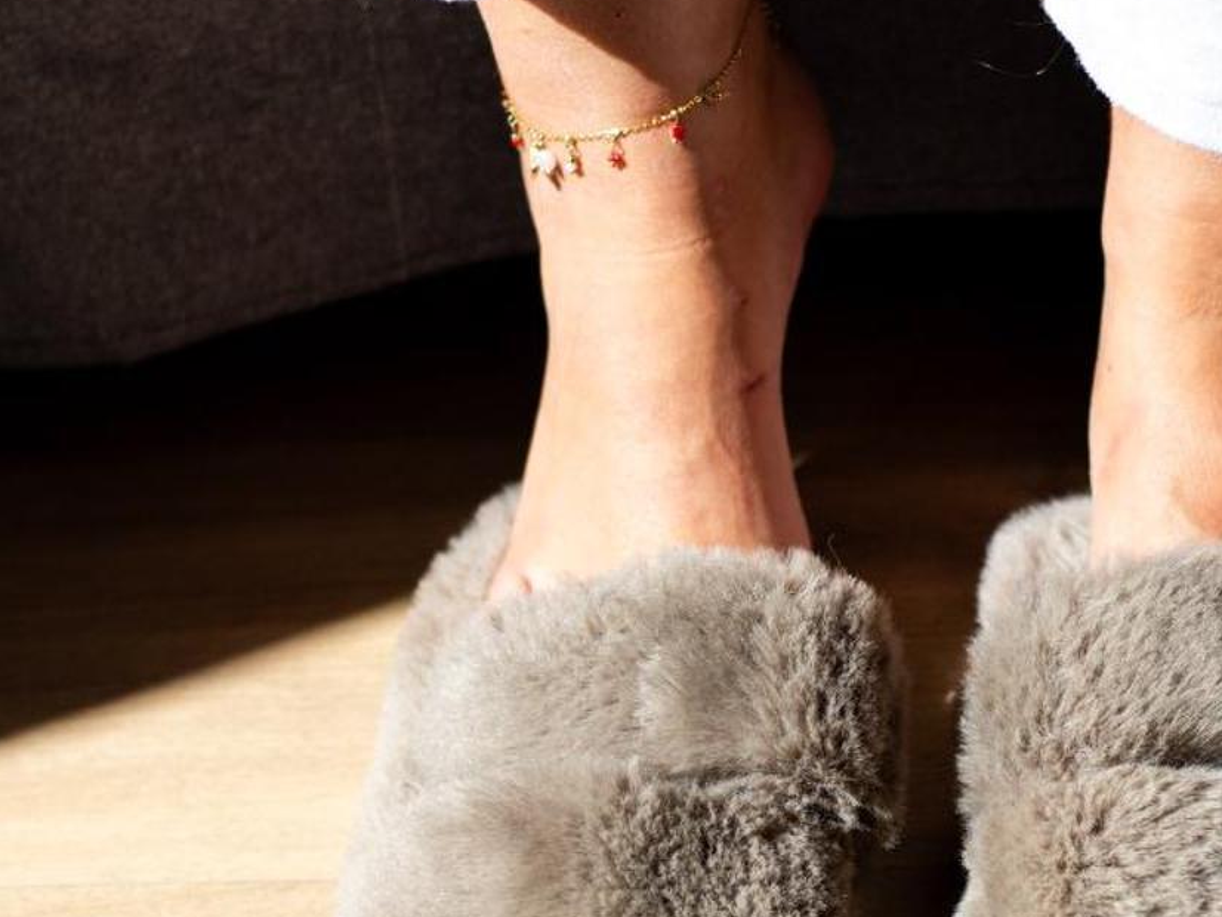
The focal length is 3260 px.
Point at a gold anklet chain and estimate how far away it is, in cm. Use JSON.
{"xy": [619, 132], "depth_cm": 79.3}
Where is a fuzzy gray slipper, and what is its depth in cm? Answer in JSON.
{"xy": [619, 868], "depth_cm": 75.1}
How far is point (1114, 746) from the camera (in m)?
0.77
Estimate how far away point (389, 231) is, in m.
0.99
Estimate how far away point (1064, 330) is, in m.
1.05
